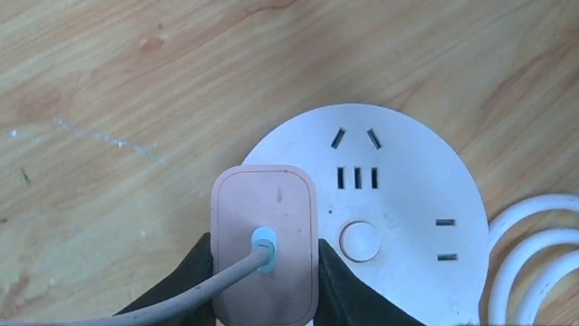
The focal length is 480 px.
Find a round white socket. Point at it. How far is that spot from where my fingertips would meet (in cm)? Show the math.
Where the fingertips would meet: at (269, 248), depth ≈ 14.9 cm
Round white socket: at (402, 221), depth ≈ 17.5 cm
Forward = object depth − fingertip depth = 17.5 − 14.9 = 2.6 cm
Right of the fingertips ≈ 4.8 cm
Down from the fingertips ≈ -0.6 cm
Total distance = √(forward² + right² + down²) = √(2.6² + 4.8² + (-0.6)²) = 5.5 cm
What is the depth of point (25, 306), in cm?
17.7
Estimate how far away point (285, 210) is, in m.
0.12
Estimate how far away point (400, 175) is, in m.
0.18
